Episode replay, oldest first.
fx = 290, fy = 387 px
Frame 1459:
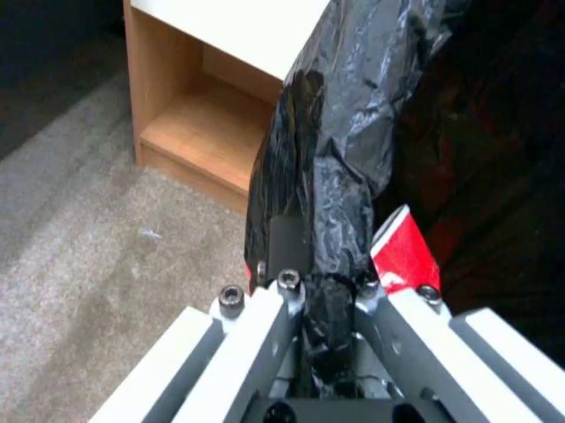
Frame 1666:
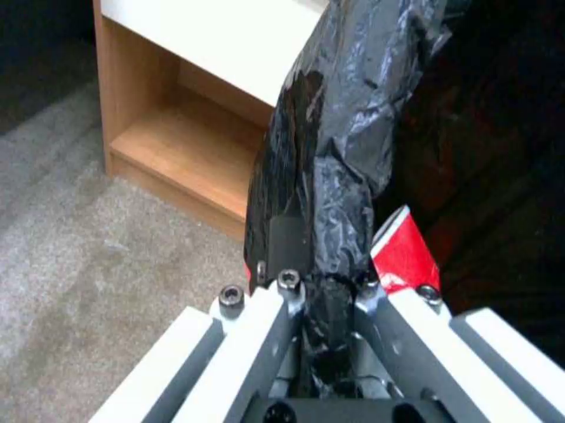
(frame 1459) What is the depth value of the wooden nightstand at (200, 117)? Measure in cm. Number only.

71.0

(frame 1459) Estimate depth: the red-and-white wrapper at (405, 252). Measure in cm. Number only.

26.6

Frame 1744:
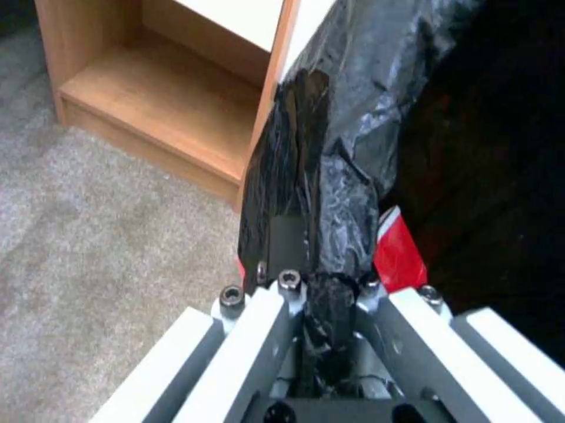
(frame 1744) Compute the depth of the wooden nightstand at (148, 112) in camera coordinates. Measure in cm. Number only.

58.4

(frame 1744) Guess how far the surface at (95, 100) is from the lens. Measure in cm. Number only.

55.2

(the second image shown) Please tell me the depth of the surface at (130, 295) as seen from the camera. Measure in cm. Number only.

51.9

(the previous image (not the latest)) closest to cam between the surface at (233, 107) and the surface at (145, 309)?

surface at (145, 309)

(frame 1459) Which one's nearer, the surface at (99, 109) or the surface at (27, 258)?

surface at (27, 258)

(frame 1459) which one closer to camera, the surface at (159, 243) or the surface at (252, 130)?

surface at (159, 243)

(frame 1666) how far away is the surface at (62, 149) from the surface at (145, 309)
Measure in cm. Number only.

37.5

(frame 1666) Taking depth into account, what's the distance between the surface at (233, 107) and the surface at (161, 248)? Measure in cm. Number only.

39.2

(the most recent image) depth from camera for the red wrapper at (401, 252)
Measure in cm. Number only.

26.8

